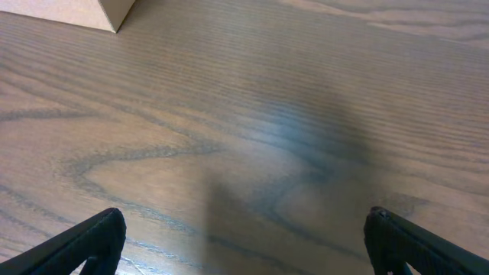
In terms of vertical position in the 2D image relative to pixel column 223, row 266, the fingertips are further up.
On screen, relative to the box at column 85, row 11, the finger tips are lower.
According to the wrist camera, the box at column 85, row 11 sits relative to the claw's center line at 81 mm up.
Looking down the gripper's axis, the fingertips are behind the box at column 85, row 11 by 173 mm.
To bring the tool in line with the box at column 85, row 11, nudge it left.
